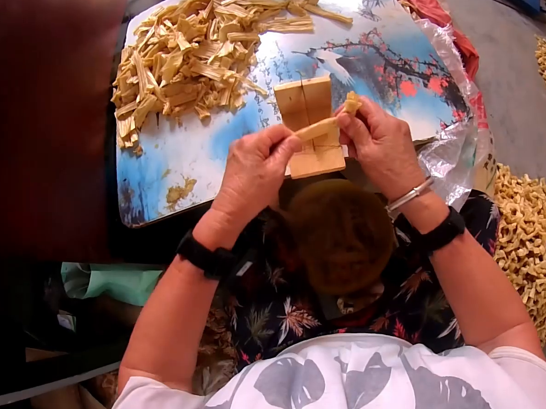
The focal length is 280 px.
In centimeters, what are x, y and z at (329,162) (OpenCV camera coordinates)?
(7.3, -5.6, 36.6)

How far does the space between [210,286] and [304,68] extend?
354mm

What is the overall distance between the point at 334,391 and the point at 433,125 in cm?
37.8

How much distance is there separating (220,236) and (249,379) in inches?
6.16

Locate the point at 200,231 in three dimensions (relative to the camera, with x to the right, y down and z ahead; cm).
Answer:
(-7.4, 2.7, 28.1)

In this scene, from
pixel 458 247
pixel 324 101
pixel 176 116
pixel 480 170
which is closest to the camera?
pixel 458 247

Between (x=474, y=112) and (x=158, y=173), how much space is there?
522mm

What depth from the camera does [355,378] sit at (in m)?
0.241

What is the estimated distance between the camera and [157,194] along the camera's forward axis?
0.415 m

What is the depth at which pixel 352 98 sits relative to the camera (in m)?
0.269

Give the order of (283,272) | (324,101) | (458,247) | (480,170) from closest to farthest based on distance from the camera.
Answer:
(458,247) < (324,101) < (283,272) < (480,170)

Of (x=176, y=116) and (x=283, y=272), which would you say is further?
(x=283, y=272)

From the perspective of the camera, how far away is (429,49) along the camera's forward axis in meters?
0.393

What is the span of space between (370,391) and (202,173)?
0.349 m

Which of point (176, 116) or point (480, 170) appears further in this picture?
point (480, 170)

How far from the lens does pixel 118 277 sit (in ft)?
1.960

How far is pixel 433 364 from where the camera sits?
21.0cm

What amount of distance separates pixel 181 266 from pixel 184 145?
223 millimetres

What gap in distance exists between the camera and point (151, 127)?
1.463 ft

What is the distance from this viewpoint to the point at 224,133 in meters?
0.418

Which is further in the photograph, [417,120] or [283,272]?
[283,272]

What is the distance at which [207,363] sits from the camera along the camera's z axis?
0.707m

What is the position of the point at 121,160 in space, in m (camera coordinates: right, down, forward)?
(-0.268, -0.082, 0.445)
